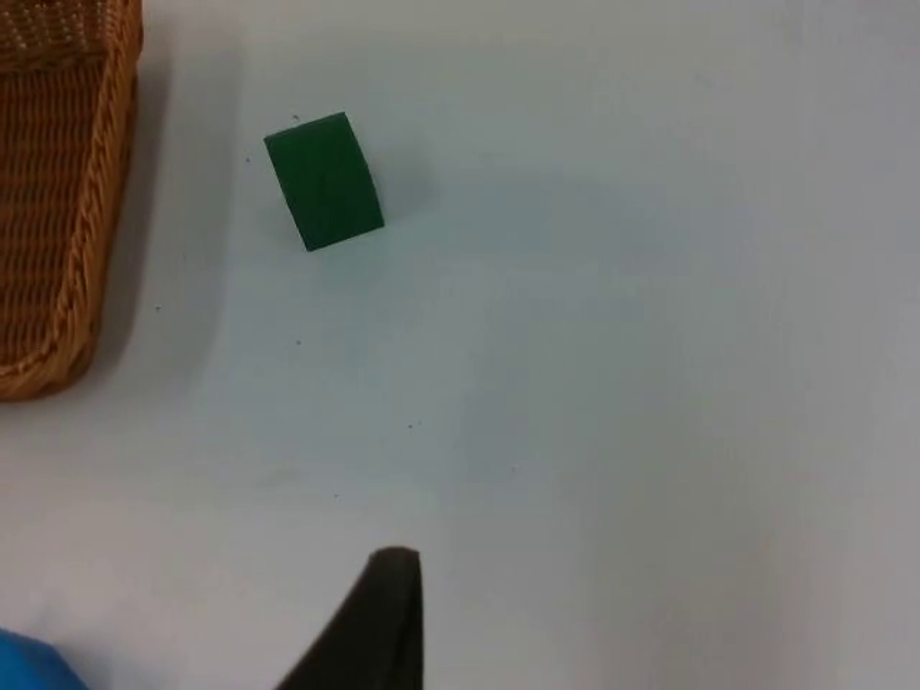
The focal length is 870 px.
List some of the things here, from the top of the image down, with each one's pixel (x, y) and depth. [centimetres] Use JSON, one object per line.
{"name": "brown wicker basket", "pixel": [68, 68], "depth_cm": 58.2}
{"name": "green block", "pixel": [321, 167], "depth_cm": 48.1}

